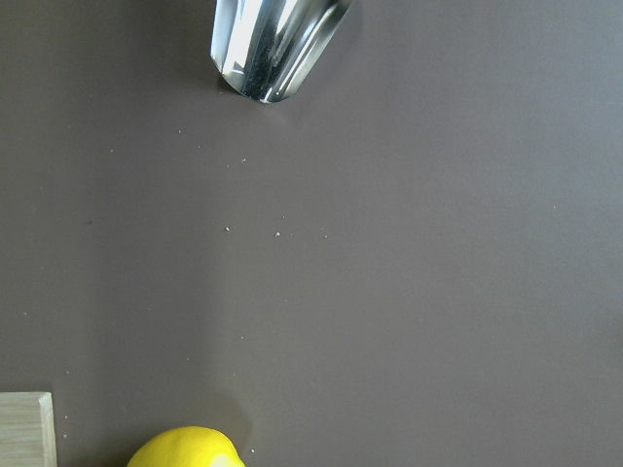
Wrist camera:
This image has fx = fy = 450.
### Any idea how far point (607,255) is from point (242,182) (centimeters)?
It's about 30.1 centimeters.

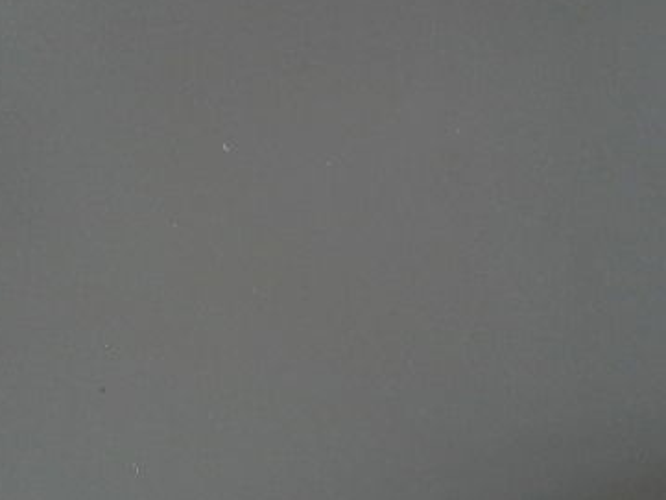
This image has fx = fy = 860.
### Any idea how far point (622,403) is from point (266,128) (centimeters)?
It's about 19.7 centimeters.

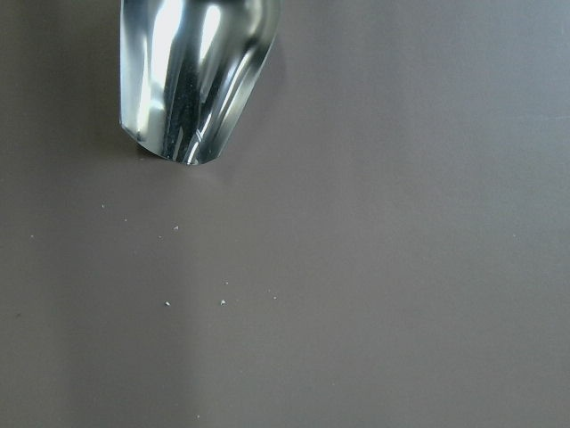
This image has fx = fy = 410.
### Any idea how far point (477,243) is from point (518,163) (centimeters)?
It's about 6.6 centimeters.

